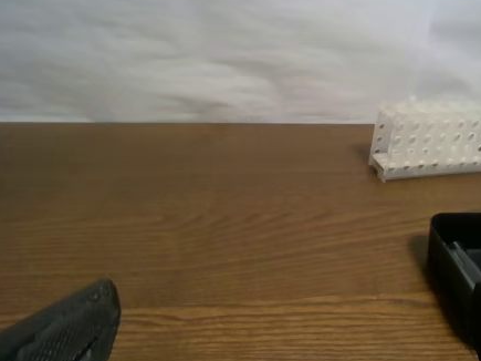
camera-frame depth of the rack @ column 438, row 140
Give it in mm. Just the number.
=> 466
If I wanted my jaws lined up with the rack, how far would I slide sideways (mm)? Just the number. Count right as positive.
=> +181
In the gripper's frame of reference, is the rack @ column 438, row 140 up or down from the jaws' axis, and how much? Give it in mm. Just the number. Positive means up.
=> -97
